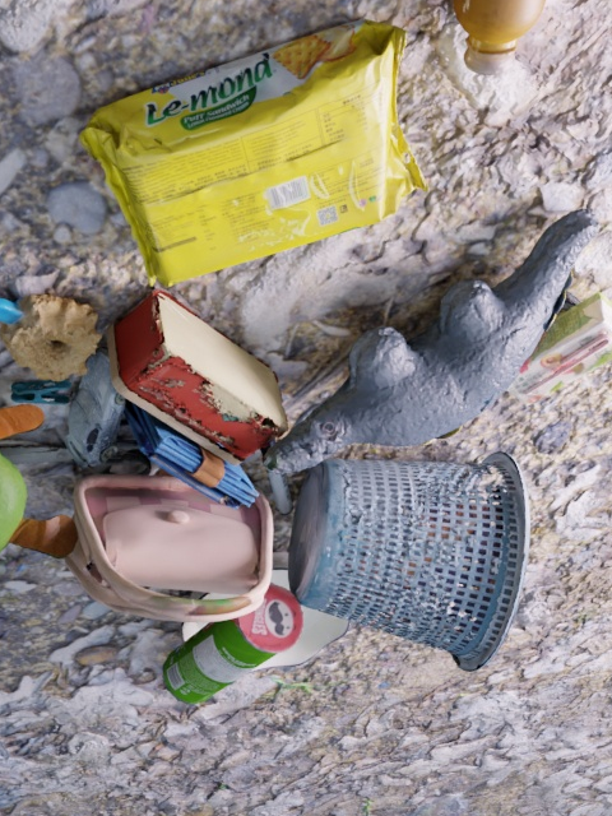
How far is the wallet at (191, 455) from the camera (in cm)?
109.0
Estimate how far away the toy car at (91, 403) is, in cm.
106.5
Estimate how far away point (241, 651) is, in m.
1.20
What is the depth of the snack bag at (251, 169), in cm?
89.7
